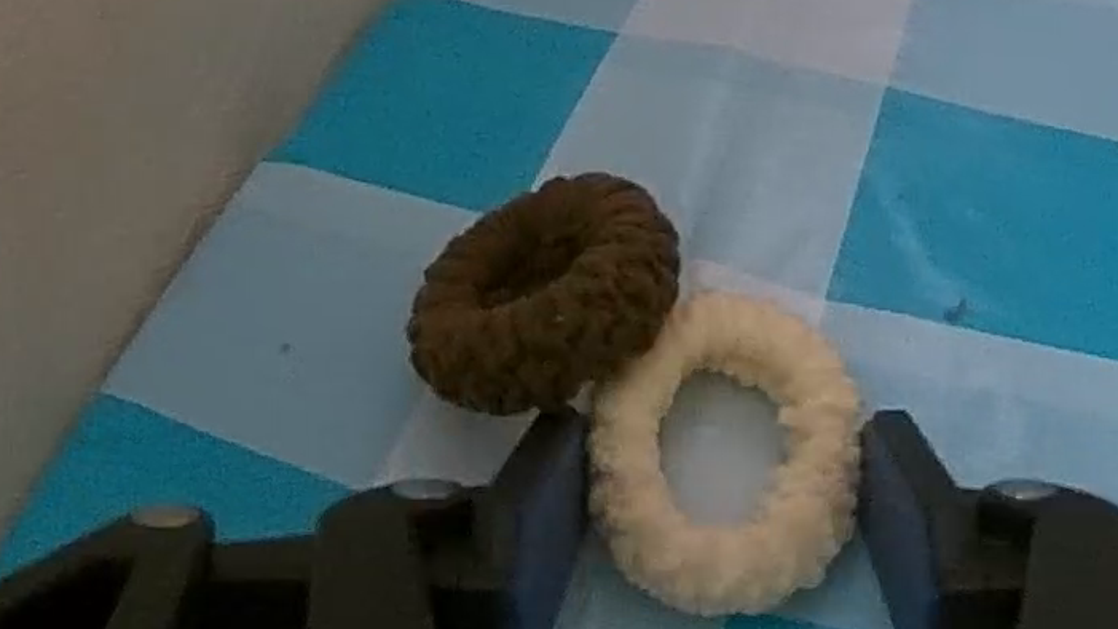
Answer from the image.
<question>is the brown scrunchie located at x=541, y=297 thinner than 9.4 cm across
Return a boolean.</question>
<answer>true</answer>
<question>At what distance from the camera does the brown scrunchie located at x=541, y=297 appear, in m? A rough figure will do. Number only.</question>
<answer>0.16</answer>
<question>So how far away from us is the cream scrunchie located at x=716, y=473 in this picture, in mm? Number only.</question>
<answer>158</answer>
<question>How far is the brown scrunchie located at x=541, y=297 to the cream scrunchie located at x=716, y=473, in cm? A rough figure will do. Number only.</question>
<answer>3</answer>
